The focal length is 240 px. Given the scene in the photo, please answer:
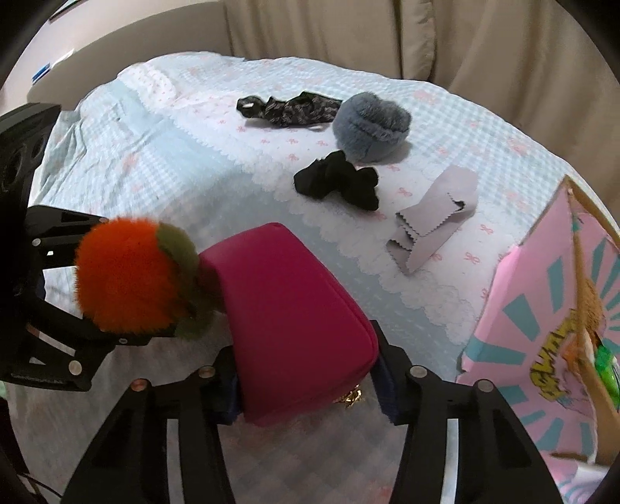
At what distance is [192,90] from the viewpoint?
1.509 feet

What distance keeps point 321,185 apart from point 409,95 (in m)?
0.326

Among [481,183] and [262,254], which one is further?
[481,183]

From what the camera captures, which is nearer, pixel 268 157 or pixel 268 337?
pixel 268 337

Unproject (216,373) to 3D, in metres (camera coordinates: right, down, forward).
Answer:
(-0.035, 0.041, 0.076)

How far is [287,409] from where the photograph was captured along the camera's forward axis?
2.79 inches

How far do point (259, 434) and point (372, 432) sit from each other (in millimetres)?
63

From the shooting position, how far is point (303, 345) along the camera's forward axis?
0.269 ft

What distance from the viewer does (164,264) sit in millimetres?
90

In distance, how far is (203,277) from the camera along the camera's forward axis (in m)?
0.106

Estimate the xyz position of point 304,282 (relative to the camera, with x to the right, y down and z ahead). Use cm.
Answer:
(-0.2, 0.9, 9.9)

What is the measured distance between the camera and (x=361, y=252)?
0.550ft

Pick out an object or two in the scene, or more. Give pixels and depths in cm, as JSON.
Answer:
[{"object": "magenta pouch", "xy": [291, 310], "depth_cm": 9.1}]

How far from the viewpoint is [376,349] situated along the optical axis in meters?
0.084

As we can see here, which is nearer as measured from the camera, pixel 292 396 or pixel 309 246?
pixel 292 396

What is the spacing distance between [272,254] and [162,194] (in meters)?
0.182

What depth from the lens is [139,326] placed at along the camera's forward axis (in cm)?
7.9

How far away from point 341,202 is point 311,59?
0.722m
